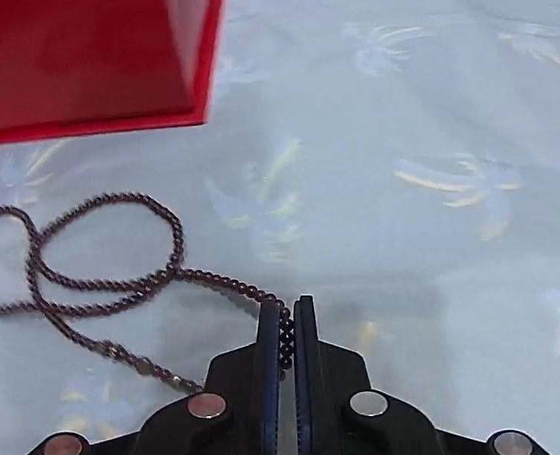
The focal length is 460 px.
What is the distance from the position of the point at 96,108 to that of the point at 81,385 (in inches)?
4.59

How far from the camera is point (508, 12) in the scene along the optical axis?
0.748 feet

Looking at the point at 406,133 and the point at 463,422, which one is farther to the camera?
the point at 406,133

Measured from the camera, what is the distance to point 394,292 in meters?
0.147

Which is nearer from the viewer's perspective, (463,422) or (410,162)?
(463,422)

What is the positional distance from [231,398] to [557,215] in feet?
0.465

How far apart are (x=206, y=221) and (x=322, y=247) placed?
43mm

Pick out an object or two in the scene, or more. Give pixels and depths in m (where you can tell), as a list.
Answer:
- light blue cloth (509,147): 0.176 m
- red box (25,35): 0.149 m
- dark beaded necklace (77,267)

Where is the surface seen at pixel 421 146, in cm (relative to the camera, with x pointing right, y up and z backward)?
(5.7, 3.2, -17.8)

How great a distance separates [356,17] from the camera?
22.6 cm

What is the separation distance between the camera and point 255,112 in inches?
7.62

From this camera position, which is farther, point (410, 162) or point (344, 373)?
point (410, 162)

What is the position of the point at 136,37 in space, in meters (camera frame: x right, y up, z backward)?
(-0.054, 0.070, -0.156)

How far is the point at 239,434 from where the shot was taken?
0.253 ft

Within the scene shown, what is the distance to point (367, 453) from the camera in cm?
7.3

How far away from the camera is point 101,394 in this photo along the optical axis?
13.5cm

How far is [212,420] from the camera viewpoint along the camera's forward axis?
76 mm

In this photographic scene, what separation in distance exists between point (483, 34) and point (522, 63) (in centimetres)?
2.8
